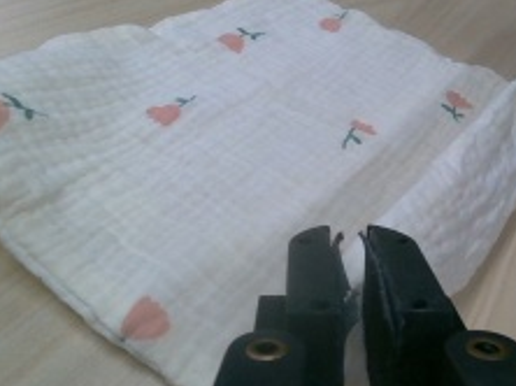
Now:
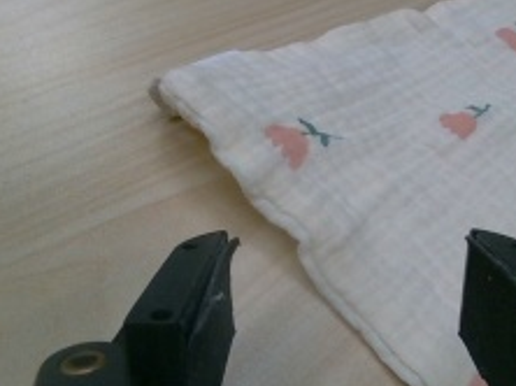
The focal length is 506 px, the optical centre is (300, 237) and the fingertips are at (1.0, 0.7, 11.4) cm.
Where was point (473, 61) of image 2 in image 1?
[190, 63]
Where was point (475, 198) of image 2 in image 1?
[171, 170]
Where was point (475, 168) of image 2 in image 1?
[175, 148]
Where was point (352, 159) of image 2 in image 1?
[55, 137]
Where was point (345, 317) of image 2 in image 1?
[27, 267]
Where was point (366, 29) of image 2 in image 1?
[86, 37]
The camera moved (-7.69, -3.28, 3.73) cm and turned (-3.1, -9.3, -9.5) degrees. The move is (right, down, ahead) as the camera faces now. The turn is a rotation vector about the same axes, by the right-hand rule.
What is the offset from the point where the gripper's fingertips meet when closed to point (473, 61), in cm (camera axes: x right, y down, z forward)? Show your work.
Match in image 1: (190, 63)
Lens distortion: small
Without the rotation = (190, 63) rotated by (3.1, 9.3, 9.5) degrees = (304, 26)
Disparity in x = 304 - 473 = -169 px
Pixels from centre = 304 - 300 = 4 px
Depth = (focal length * move right - pixels from centre * move ahead) / disparity = (506 * (-7.69) - 4 * 3.73) / (-169) = (-3891.14 - 14.92) / (-169) = -3906.06 / (-169) = 23.1 cm
Right of the camera = (x - centre x) * depth / focal length = (473 - 300) * 23.1 / 506 = 7.9 cm
Down from the camera = (y - centre y) * depth / focal length = (61 - 237) * 23.1 / 506 = -8.0 cm
From the fingertips = (right, down, depth) - fingertips = (7.9, -8.0, 23.1) - (1.0, 0.7, 11.4) = (6.9, -8.7, 11.7) cm
Would closing now pinch that exact spot? no
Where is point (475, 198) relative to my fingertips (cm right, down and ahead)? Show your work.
Match in image 1: (171, 170)
Lens distortion: small
Without the rotation = (171, 170) rotated by (3.1, 9.3, 9.5) degrees = (269, 131)
Disparity in x = 269 - 475 = -206 px
Pixels from centre = 269 - 300 = -31 px
Depth = (focal length * move right - pixels from centre * move ahead) / disparity = (506 * (-7.69) - (-31) * 3.73) / (-206) = (-3891.14 - (-115.63)) / (-206) = -3775.51 / (-206) = 18.3 cm
Right of the camera = (x - centre x) * depth / focal length = (475 - 300) * 18.3 / 506 = 6.3 cm
Down from the camera = (y - centre y) * depth / focal length = (198 - 237) * 18.3 / 506 = -1.4 cm
From the fingertips = (right, down, depth) - fingertips = (6.3, -1.4, 18.3) - (1.0, 0.7, 11.4) = (5.3, -2.1, 6.9) cm
Would closing now pinch that exact spot? no
